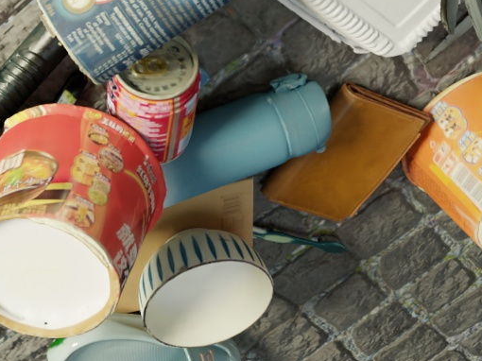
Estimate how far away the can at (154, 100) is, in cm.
63.3
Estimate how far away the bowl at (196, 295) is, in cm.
76.0
